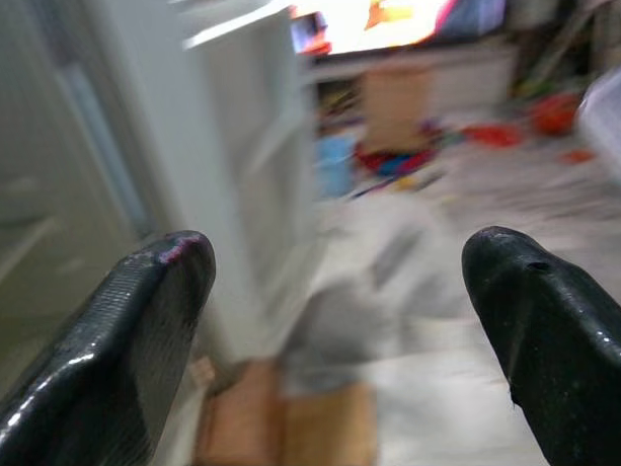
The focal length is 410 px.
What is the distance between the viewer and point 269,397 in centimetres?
80.8

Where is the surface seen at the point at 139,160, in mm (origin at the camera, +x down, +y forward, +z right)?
(-89, 508, -210)

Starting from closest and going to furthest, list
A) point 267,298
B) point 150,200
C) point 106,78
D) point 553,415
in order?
point 553,415 < point 106,78 < point 150,200 < point 267,298

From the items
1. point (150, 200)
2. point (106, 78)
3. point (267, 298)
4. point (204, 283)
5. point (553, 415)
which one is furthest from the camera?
point (267, 298)

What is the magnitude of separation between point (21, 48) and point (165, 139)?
0.529ft

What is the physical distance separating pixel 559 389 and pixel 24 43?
0.525m

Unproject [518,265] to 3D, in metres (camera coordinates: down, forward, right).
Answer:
(0.006, 0.077, 0.039)

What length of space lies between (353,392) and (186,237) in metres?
0.897

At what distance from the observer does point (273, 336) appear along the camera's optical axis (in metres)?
0.741

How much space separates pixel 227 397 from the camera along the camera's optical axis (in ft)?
2.574

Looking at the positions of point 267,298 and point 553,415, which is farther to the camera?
point 267,298

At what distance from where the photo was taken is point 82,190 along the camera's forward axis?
1.662 feet

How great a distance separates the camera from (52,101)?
1.469 ft

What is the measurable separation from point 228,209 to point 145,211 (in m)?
0.107

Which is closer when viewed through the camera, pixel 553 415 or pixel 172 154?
pixel 553 415

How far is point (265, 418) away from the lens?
30.04 inches

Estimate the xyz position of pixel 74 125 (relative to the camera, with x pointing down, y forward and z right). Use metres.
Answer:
(-0.121, 0.463, -0.265)

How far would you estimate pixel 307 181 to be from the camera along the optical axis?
2.962 feet

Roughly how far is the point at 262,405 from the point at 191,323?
2.457 feet

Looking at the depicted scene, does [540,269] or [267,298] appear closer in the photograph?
[540,269]

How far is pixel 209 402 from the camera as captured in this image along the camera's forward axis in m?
0.771

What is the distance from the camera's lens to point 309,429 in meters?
0.875
